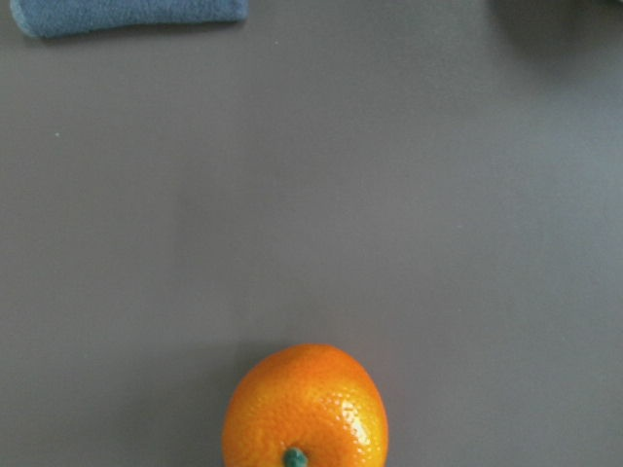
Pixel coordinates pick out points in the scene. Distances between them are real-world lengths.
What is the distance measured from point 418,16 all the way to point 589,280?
156 mm

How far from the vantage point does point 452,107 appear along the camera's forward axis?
0.226 metres

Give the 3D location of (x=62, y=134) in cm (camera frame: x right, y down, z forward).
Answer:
(-13.6, -5.3, 24.5)

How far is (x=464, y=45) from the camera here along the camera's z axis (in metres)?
0.226

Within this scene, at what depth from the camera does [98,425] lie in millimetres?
240

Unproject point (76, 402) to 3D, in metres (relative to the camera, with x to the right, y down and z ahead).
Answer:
(-0.127, 0.092, 0.241)

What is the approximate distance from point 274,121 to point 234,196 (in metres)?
0.044

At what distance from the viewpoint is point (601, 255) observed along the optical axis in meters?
0.217

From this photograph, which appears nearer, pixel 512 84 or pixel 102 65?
pixel 512 84

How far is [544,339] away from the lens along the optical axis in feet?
0.719

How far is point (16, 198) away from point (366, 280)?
19.6 centimetres

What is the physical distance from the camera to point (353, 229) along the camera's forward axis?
229mm

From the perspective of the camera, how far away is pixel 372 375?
0.227 metres

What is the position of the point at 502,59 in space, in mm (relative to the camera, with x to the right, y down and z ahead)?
(95, -86, 224)

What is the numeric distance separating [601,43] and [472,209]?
0.336ft

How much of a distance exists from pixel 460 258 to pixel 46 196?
8.77 inches

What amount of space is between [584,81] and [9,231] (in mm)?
311

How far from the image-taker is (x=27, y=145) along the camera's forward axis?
0.811 ft

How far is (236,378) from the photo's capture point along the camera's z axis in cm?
23.3
